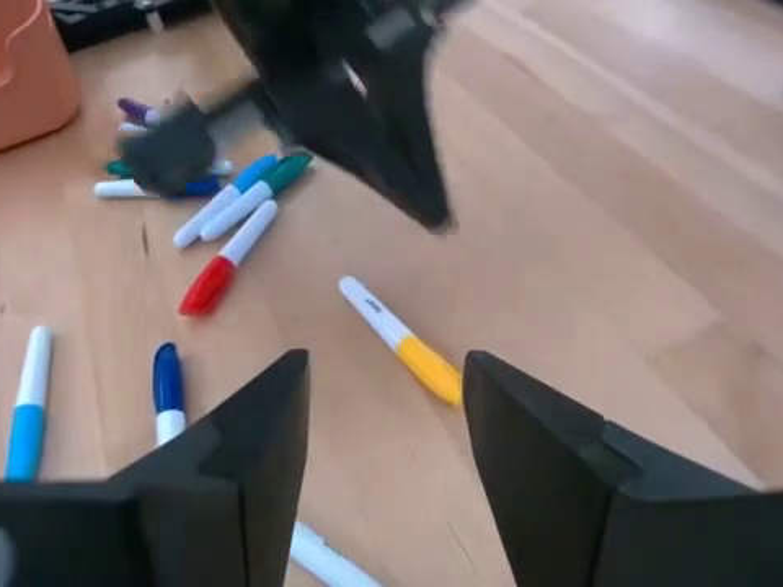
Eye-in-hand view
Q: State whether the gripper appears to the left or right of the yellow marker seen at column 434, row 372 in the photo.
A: left
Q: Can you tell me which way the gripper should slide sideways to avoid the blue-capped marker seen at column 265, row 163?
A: right
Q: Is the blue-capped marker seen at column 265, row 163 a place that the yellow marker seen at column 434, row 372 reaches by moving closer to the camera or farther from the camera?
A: farther
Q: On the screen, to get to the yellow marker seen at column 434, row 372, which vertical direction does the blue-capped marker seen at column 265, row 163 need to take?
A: down
